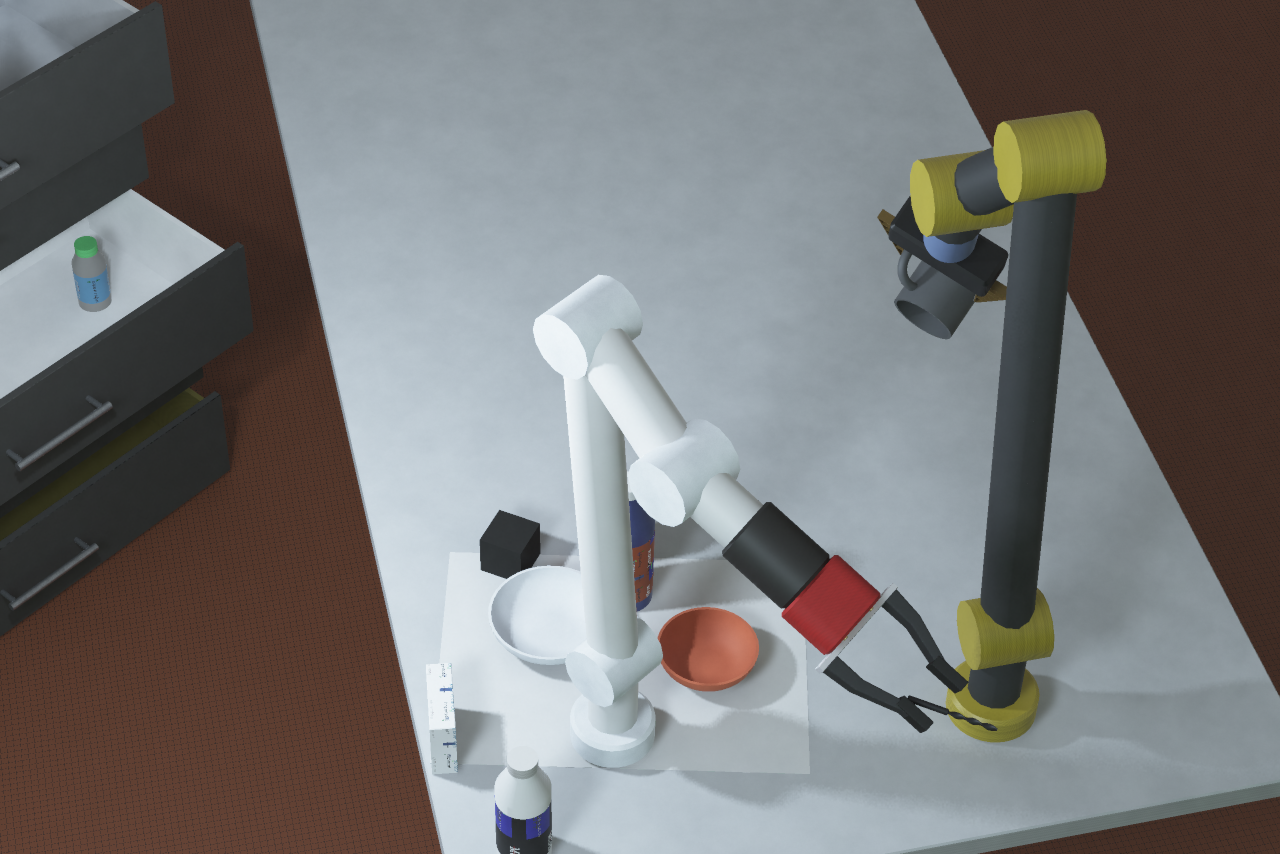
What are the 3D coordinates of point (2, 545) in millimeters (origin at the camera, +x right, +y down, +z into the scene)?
(-847, 157, 3480)

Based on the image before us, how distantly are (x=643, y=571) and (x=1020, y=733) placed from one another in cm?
42.8

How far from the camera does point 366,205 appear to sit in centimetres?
328.3

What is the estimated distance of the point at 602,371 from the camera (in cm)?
229.0

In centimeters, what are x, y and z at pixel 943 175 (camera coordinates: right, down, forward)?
(27.7, -23.0, 239.5)

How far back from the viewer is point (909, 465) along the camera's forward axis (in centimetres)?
298.3

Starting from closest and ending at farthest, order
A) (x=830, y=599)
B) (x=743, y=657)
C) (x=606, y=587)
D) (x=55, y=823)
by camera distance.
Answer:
1. (x=830, y=599)
2. (x=606, y=587)
3. (x=743, y=657)
4. (x=55, y=823)

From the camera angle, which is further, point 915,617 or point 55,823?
point 55,823

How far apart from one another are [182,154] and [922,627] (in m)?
2.372

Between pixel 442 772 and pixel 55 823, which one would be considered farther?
pixel 55 823

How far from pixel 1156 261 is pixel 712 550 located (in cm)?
154.6

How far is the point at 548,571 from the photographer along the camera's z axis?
9.241ft

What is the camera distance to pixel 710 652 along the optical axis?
2.776m

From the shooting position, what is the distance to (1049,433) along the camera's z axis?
2476 mm

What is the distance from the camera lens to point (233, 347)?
3995 millimetres

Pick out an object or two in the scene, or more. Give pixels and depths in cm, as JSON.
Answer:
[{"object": "bottle", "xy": [523, 805], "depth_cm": 250.4}, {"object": "bowl", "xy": [539, 614], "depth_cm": 280.9}]

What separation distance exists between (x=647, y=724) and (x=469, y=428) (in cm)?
50.0

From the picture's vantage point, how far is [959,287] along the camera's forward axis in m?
2.666
